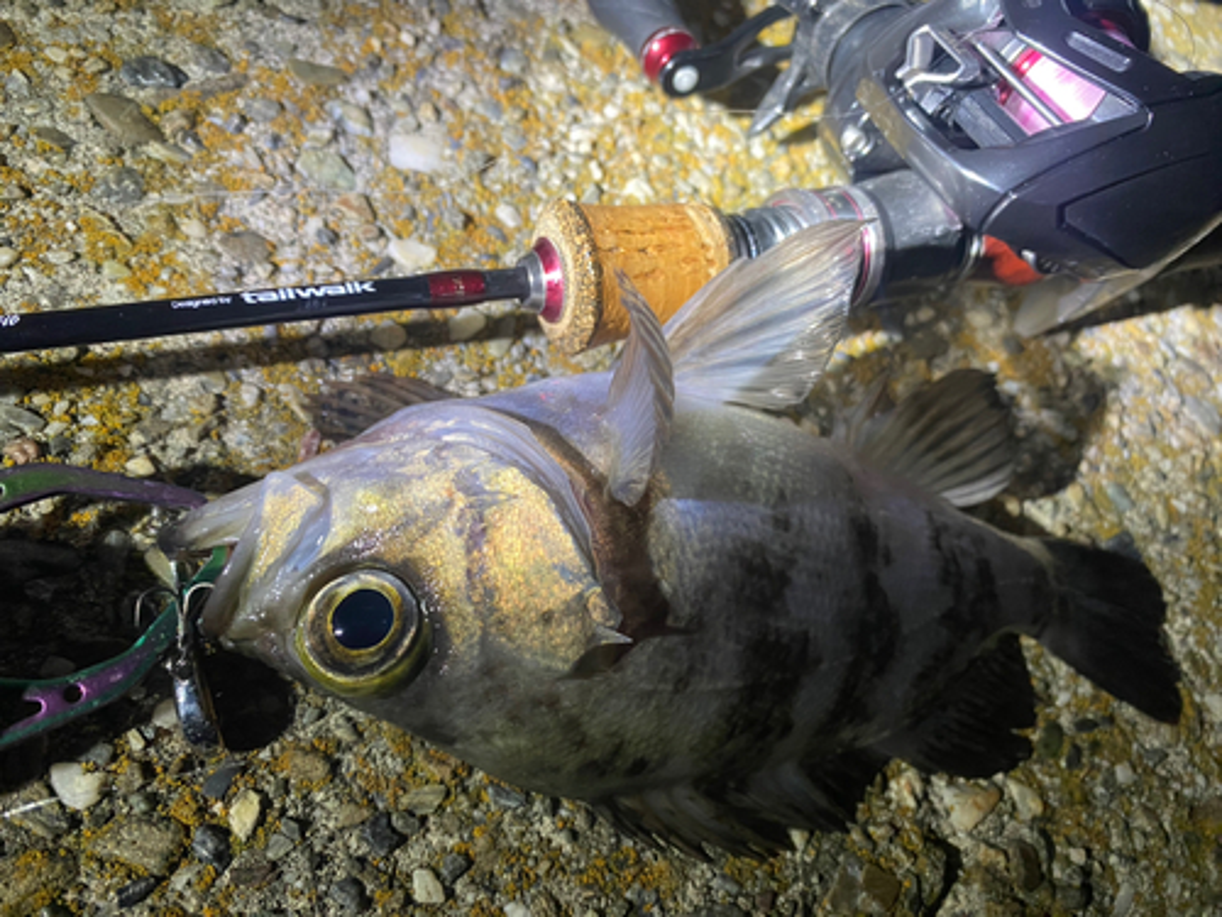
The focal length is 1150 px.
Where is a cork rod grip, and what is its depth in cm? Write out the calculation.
Location: (636, 253)
Edges: (543, 321), (727, 223)
Size in the image = sqrt((727 - 543)^2 + (321 - 223)^2) = 208 px
Actual size ≈ 4.1 cm
Depth = focal length * actual size / size in the image = 1150 * 4.1 / 208 = 22.7 cm
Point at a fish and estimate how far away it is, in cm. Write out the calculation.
Location: (680, 575)
Edges: (160, 539), (1157, 590)
Size in the image = sqrt((1157 - 160)^2 + (590 - 539)^2) = 998 px
Actual size ≈ 17.2 cm
Depth = focal length * actual size / size in the image = 1150 * 17.2 / 998 = 19.8 cm
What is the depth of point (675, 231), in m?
0.229
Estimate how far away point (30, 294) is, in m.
0.227
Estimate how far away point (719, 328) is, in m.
0.209
